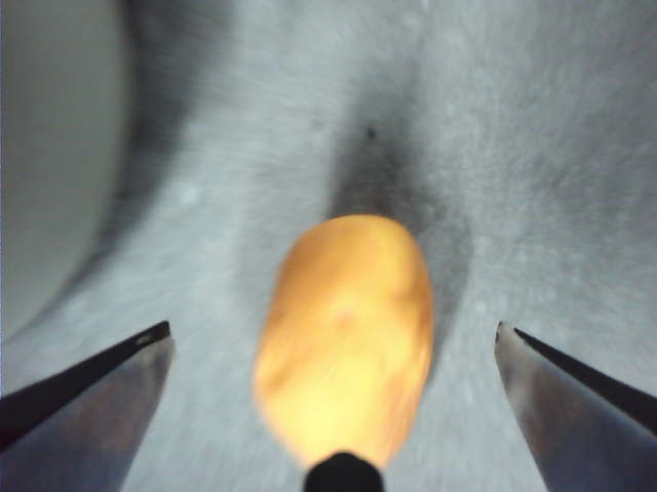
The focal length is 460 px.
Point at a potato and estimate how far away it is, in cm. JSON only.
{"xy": [343, 361], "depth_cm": 14.5}
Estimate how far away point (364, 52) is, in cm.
19.7
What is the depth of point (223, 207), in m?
0.214
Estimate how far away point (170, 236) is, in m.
0.220
